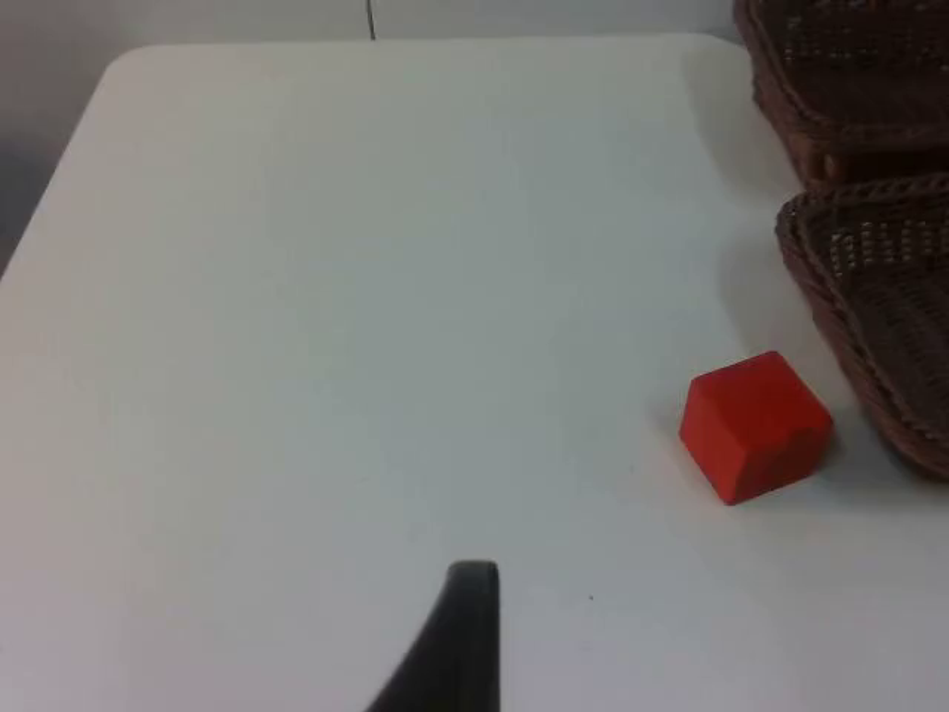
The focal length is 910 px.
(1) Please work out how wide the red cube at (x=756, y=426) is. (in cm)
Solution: 7.0 cm
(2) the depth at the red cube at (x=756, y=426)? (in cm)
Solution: 42.8 cm
